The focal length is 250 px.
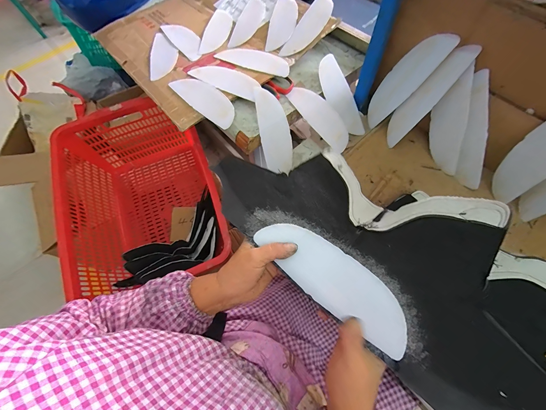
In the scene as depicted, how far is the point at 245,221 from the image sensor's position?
33.2cm

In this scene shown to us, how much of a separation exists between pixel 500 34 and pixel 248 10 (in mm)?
622

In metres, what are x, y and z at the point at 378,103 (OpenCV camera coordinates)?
(0.242, -0.234, 0.564)

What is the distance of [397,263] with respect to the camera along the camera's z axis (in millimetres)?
290

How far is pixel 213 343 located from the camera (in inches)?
11.06

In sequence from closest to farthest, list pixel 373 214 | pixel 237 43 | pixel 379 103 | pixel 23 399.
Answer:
pixel 23 399 < pixel 373 214 < pixel 379 103 < pixel 237 43

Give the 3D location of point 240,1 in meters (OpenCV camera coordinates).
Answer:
(-0.098, -0.619, 0.748)

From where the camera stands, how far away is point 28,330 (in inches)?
8.31

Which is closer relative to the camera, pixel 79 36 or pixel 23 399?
pixel 23 399

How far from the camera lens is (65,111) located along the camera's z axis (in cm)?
104.1

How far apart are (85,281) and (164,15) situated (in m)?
0.809

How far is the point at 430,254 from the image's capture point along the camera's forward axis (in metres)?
0.278

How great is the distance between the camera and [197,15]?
0.743 m

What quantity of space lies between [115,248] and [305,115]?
71.6 centimetres

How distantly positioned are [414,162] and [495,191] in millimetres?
152

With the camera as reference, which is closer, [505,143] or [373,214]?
[373,214]

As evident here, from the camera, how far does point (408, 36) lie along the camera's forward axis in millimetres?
480

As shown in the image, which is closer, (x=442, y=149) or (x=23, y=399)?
(x=23, y=399)

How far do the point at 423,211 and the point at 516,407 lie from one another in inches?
7.65

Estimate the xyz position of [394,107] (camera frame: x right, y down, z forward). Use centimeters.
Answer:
(26.8, -21.4, 54.0)

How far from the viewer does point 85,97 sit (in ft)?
3.763

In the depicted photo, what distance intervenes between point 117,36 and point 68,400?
868 millimetres

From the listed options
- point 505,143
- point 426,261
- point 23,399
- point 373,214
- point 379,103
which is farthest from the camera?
point 379,103
